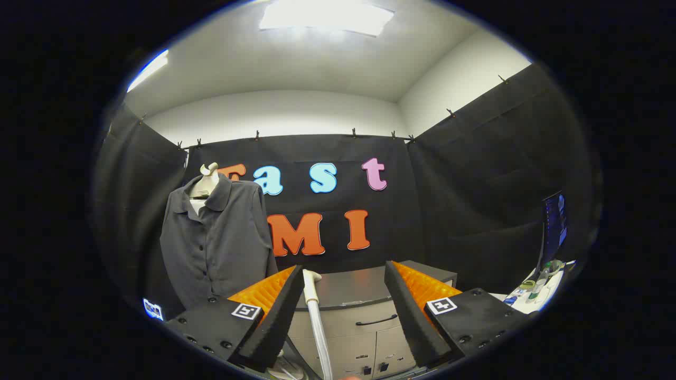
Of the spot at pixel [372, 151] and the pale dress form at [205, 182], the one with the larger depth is the spot at pixel [372, 151].
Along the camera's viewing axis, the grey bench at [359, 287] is 50 cm out.
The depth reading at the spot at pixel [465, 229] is 93 cm.
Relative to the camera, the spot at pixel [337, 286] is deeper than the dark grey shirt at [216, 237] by 11 cm.
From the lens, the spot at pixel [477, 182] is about 86 cm away.
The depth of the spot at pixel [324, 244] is 117 cm.
